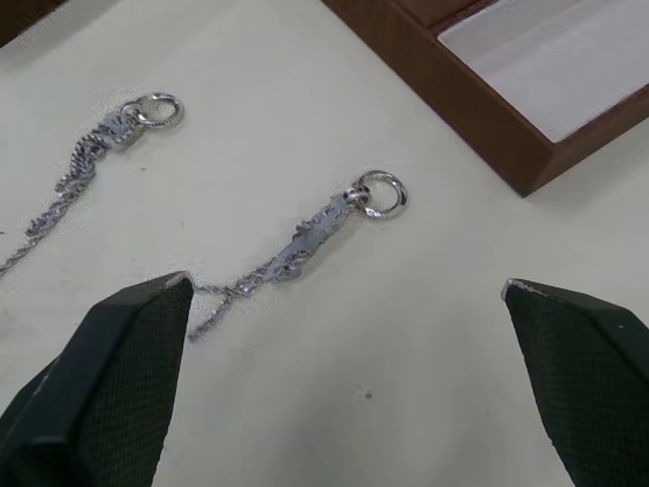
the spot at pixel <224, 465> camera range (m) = 0.130
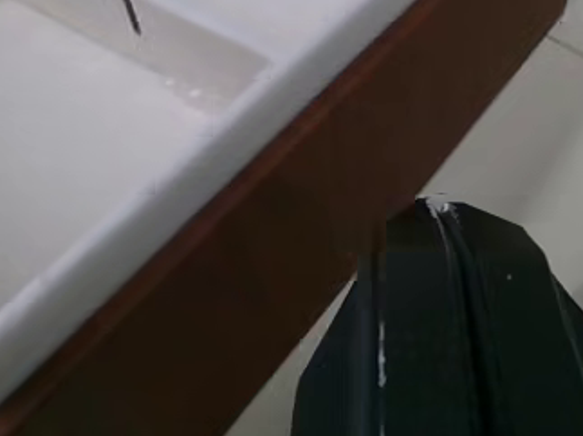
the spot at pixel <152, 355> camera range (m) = 0.103
